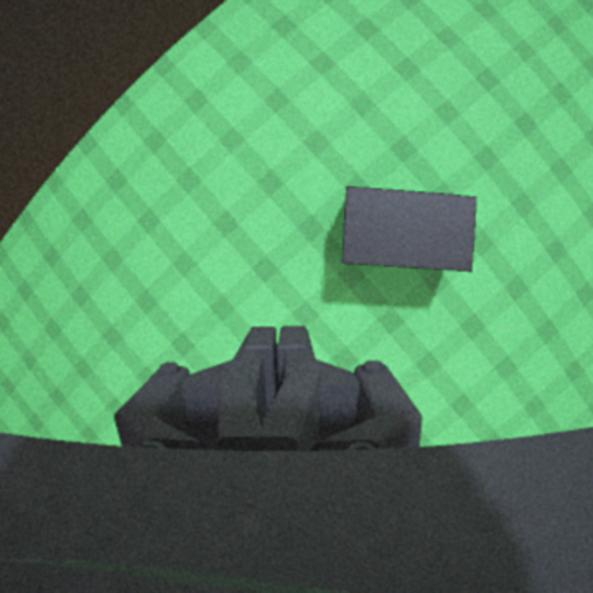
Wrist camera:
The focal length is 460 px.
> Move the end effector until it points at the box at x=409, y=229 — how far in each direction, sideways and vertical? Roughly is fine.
right by 6 centimetres and up by 2 centimetres
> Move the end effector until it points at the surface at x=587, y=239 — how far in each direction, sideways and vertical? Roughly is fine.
right by 21 centimetres and up by 1 centimetre
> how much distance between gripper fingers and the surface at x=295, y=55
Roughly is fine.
about 24 centimetres
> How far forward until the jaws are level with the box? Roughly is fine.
about 11 centimetres
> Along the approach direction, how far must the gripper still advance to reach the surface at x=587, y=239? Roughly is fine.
about 17 centimetres
